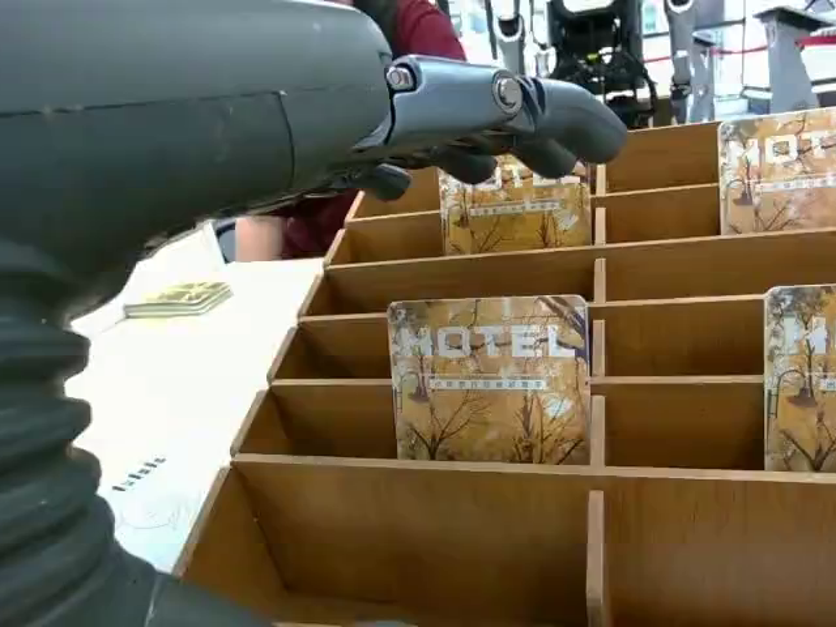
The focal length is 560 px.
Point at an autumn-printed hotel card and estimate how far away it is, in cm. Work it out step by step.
Pixel: (487, 353)
Endpoints: (392, 379), (587, 379)
Size in the image = 587 - 392 = 195 px
Physical size: about 5.3 cm
Depth = focal length * physical size / size in the image = 560 * 5.3 / 195 = 15.2 cm
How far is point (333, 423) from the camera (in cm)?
16.8
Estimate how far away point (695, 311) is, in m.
0.15
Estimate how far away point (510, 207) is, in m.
0.20
